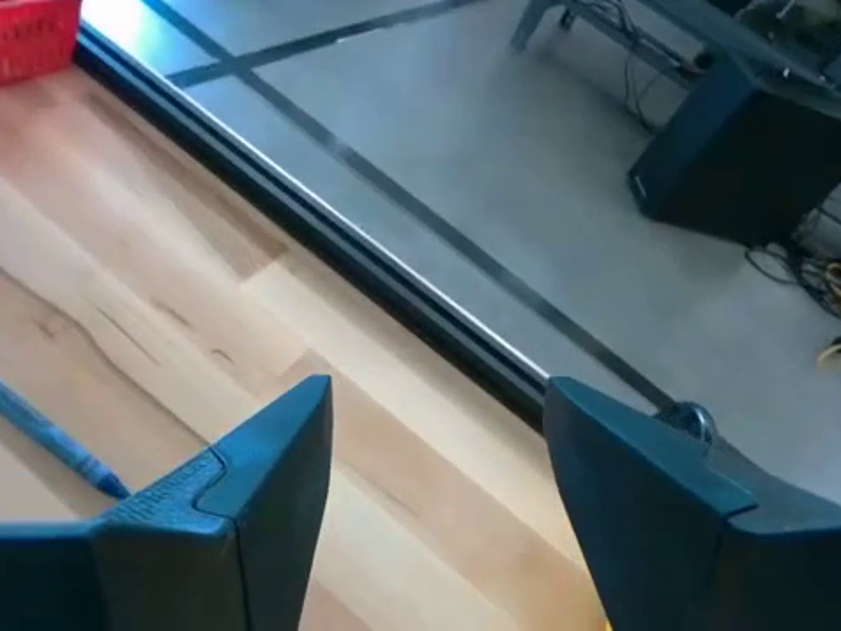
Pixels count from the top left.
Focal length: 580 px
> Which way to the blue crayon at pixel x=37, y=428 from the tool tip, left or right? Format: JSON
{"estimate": "left"}
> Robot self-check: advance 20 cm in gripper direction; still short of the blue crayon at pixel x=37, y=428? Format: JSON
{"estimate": false}
